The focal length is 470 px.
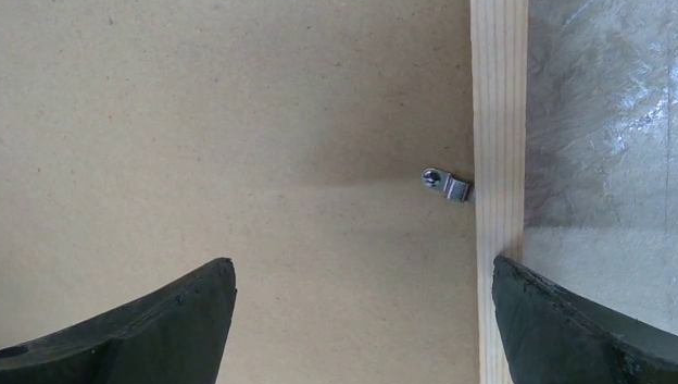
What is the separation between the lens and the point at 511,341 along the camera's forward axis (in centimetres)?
12.6

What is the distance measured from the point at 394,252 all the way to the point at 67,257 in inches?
7.48

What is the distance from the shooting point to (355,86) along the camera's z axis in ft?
0.51

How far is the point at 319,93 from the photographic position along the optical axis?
0.16 meters

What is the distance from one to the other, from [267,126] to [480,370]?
12.8 centimetres

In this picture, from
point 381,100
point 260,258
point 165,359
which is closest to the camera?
point 165,359

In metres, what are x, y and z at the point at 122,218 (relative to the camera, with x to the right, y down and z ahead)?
(-0.104, 0.013, 0.233)

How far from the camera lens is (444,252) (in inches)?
6.94

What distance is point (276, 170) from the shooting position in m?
0.18

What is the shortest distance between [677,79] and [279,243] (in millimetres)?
152

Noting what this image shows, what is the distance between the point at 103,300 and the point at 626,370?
0.907ft

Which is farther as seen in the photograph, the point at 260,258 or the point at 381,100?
the point at 260,258

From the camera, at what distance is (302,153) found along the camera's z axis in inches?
6.93

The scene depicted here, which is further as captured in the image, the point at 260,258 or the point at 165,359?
the point at 260,258

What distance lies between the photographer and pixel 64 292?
288 mm

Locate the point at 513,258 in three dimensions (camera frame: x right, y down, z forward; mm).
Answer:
(58, 22, 154)

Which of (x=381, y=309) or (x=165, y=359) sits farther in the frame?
(x=381, y=309)

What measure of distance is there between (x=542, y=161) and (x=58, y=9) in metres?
0.18

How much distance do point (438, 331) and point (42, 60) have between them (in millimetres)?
198

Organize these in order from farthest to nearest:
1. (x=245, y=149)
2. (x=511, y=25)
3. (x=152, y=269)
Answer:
(x=152, y=269) > (x=245, y=149) > (x=511, y=25)

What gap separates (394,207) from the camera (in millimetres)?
174

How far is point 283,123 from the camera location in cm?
17.3

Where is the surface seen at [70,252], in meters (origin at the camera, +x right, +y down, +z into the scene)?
(-0.146, 0.033, 0.265)
